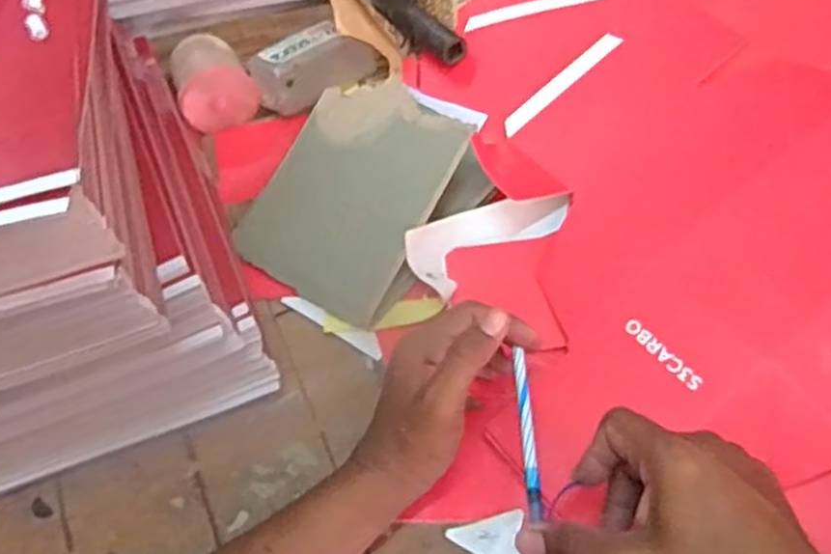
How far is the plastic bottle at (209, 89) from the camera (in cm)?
66.9
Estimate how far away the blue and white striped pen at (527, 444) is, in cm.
43.9
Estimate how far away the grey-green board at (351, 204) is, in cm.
58.3
